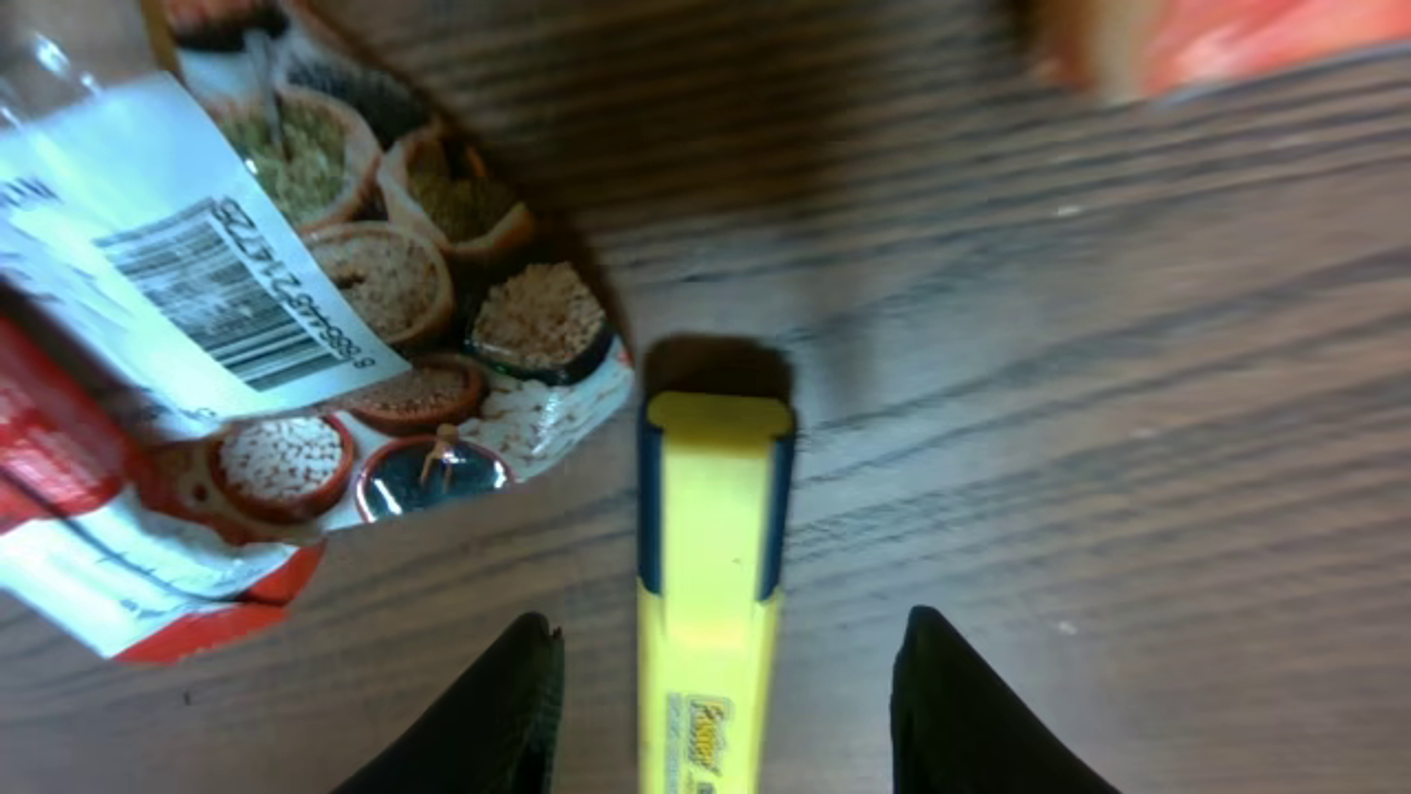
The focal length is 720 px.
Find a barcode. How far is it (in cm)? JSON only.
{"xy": [184, 265], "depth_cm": 7.4}
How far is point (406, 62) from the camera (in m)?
0.091
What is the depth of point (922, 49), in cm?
8.6
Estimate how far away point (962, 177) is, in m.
0.094
